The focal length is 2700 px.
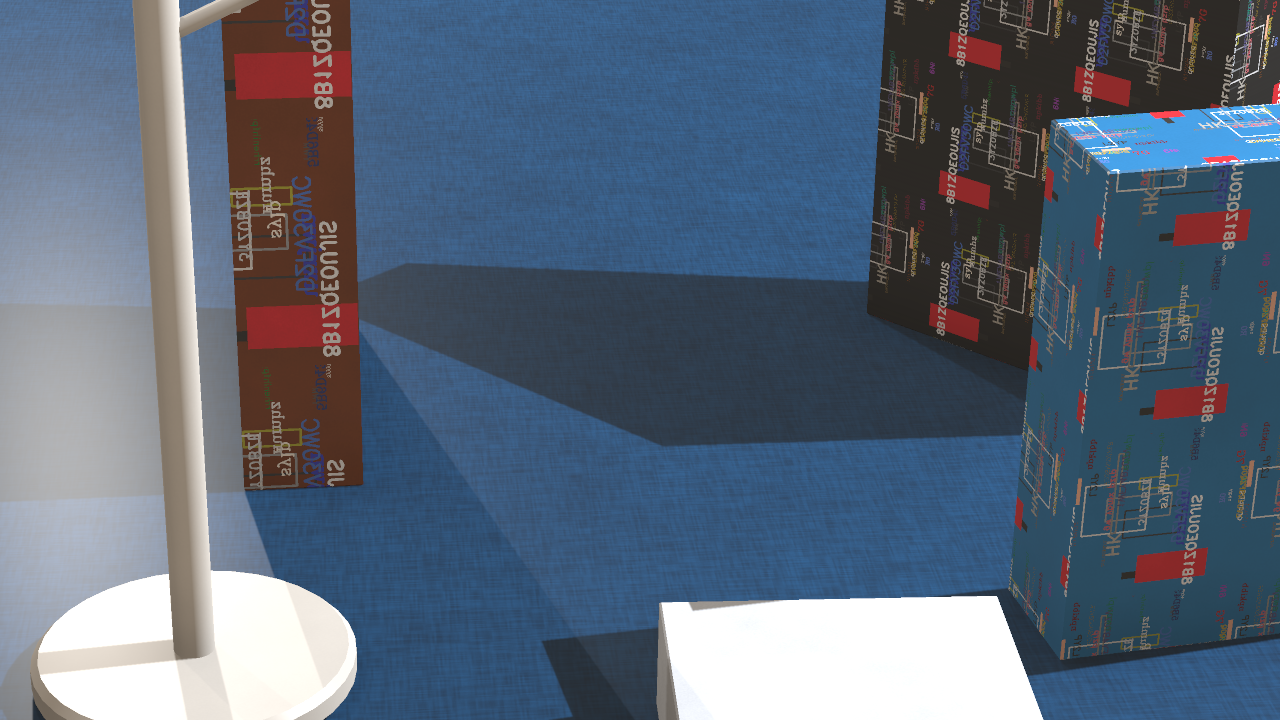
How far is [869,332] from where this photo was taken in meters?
1.398

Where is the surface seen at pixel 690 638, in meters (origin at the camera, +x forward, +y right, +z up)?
(1.030, 0.019, -0.106)

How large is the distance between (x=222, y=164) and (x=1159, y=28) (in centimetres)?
60.1

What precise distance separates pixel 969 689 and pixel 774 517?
23.0cm

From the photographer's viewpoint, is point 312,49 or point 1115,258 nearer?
point 1115,258

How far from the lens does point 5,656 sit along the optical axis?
1.098 metres

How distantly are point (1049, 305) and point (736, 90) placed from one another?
0.666 meters

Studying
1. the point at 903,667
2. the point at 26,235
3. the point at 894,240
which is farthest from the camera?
the point at 26,235

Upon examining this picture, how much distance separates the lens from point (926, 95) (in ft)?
4.418

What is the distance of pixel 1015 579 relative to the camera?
1.152 metres

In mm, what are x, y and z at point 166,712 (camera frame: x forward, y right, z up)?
(1038, -182, -136)

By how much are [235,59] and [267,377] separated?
150mm

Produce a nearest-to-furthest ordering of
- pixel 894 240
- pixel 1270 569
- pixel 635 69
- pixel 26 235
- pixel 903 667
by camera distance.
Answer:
pixel 903 667 → pixel 1270 569 → pixel 894 240 → pixel 26 235 → pixel 635 69

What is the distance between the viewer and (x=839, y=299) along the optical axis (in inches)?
56.51

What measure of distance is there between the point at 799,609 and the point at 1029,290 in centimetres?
34.6

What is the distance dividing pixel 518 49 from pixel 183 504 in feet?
2.623

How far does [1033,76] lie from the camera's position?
4.264 feet

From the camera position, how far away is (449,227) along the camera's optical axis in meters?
1.514

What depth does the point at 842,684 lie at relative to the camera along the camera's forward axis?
1002mm

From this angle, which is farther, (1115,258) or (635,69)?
(635,69)

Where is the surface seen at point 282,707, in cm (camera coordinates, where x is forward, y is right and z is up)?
(104.2, -13.8, -13.4)

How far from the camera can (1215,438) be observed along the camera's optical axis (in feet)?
3.549
